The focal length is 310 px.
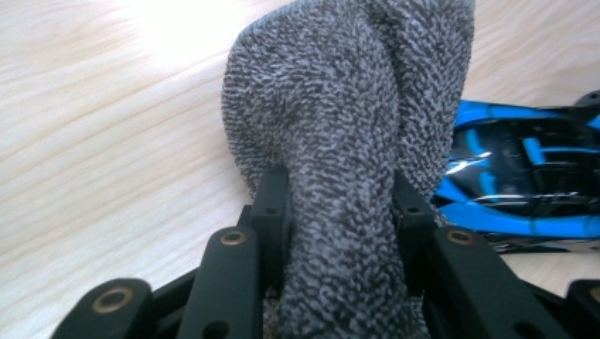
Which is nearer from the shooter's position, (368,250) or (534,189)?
(368,250)

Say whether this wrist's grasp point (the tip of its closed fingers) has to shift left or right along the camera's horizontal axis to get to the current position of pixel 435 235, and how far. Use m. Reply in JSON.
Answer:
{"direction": "right", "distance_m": 0.020}

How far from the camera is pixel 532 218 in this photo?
0.116 m

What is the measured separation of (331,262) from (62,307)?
0.324ft

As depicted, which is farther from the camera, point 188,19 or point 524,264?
point 188,19

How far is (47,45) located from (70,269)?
0.361 feet

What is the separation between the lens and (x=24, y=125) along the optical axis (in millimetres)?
128

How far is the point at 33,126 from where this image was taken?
0.128m

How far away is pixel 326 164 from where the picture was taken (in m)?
0.074

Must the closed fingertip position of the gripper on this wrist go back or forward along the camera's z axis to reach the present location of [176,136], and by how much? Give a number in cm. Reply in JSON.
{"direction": "forward", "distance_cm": 2.3}

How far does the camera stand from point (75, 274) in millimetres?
107

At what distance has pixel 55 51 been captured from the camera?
0.479ft

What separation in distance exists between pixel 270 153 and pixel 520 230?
0.098 metres

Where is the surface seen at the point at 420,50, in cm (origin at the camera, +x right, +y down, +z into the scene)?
(3.3, -3.3, 8.3)

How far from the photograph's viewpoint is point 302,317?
0.199 ft

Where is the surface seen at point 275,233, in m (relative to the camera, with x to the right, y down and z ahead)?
(-0.006, 0.014, 0.069)

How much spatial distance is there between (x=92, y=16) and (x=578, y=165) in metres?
0.232

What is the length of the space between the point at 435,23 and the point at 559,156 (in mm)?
80

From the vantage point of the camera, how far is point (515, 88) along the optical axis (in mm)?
183

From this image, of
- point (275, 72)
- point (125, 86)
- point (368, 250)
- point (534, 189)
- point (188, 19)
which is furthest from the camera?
point (188, 19)

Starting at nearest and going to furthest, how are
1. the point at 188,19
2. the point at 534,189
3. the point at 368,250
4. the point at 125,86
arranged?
the point at 368,250 < the point at 534,189 < the point at 125,86 < the point at 188,19

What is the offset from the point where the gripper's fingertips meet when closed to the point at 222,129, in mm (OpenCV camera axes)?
(-45, -26, 28)

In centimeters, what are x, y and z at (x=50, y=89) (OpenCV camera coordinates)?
(-11.2, -3.6, 13.7)

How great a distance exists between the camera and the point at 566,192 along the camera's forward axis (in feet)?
0.378

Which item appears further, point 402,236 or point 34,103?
point 34,103

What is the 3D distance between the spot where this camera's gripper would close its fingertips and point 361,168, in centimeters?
4.2

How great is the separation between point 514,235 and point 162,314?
120 mm
